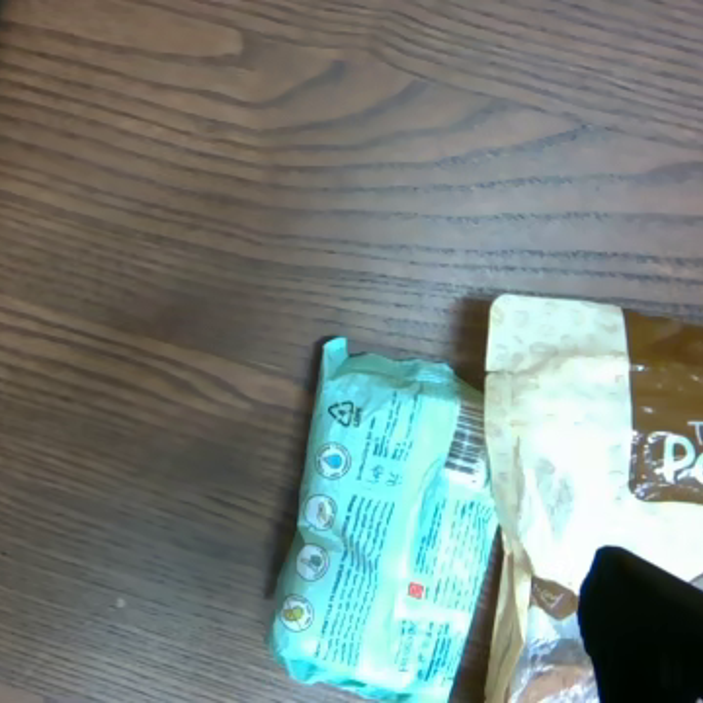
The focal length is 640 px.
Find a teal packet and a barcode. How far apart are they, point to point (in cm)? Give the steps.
Teal packet: pixel (385, 567), depth ≈ 22.6 cm
Barcode: pixel (463, 461), depth ≈ 22.7 cm
Gap across the image ≈ 4.7 cm
Depth gap = 22.7 - 22.6 = 0.1 cm
Total distance = √(gap across the image² + depth gap²) = √(4.7² + 0.1²) = 4.7 cm
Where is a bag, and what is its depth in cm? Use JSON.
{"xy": [688, 438], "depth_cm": 19.2}
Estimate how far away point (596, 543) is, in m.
0.20
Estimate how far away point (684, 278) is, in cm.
23.7
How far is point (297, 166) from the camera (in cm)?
24.3
